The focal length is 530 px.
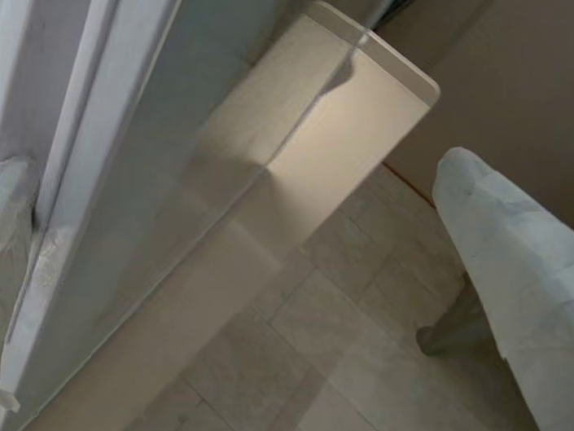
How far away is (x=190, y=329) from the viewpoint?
0.415 meters

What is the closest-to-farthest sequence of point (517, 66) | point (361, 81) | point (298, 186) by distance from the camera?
point (298, 186)
point (361, 81)
point (517, 66)

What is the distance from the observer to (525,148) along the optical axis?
1916 mm

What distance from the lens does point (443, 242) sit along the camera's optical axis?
85.26 inches

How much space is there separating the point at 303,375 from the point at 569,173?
1.101 m

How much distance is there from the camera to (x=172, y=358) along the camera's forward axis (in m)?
0.392

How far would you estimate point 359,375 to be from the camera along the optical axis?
1617 millimetres

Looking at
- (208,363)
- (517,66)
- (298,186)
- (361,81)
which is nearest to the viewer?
(298,186)

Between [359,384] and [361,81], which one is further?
[359,384]

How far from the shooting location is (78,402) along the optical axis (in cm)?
33.7

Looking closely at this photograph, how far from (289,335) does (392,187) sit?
2.891 ft

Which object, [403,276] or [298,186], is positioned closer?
[298,186]

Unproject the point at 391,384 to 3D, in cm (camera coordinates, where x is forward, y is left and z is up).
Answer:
(166.3, -29.8, -49.9)

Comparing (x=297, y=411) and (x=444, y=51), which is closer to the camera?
(x=297, y=411)

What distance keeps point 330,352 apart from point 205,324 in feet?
4.047

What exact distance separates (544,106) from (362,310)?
86.3 cm

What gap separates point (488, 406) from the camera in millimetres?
1838

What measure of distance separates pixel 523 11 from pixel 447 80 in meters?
0.296

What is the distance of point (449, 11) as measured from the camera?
5.914 ft

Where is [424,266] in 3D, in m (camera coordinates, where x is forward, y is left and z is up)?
(2.045, -0.485, -0.184)

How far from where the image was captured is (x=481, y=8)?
1.761 metres

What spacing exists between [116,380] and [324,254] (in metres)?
1.466

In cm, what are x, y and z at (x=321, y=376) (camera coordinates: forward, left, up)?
(154.0, -8.9, -45.0)
